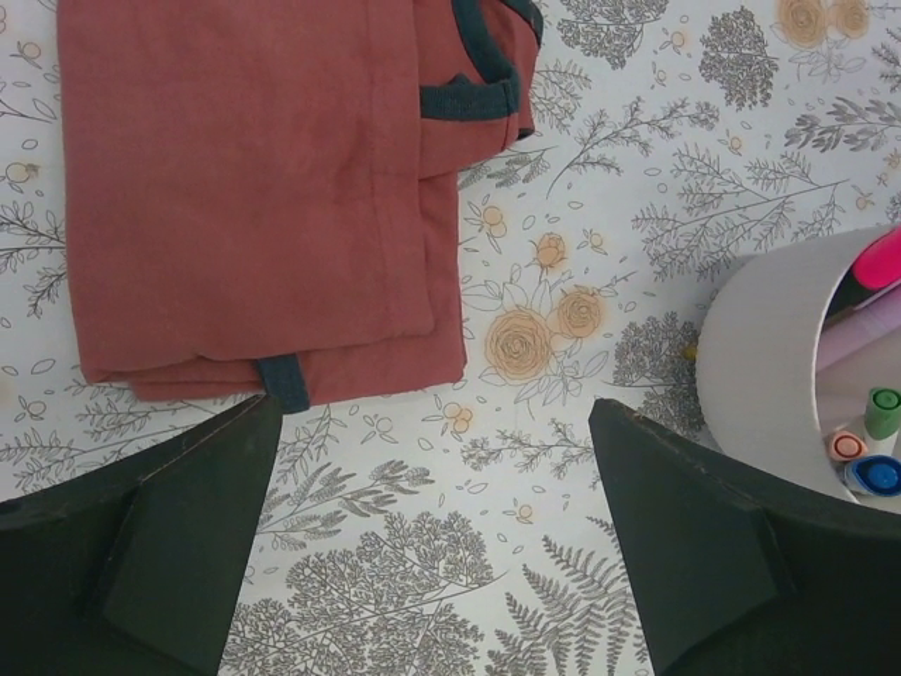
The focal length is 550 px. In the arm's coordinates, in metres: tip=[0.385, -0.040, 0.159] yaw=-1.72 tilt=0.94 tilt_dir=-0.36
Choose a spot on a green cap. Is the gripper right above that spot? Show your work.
Green cap: at (883, 407)
Going straight down, the gripper lands at: (368, 388)
Gap right in the picture ≈ 0.192 m
Gap up in the picture ≈ -0.005 m
Picture right, in the arm's axes = (cos(yaw), sin(yaw)) = (cos(-1.72), sin(-1.72)) = (-0.149, -0.989)
Picture up, in the arm's axes = (-sin(yaw), cos(yaw)) = (0.989, -0.149)
Move = gap right · picture right + gap up · picture up = 0.192 · (-0.149, -0.989) + (-0.005) · (0.989, -0.149) = (-0.034, -0.189) m
Target = tip + move = (0.385, -0.040) + (-0.034, -0.189) = (0.351, -0.229) m
Distance to move = √((-0.034)² + (-0.189)²) = 0.192 m
Lined up (within 0.02 m)? 0.192 ≥ 0.02, so no
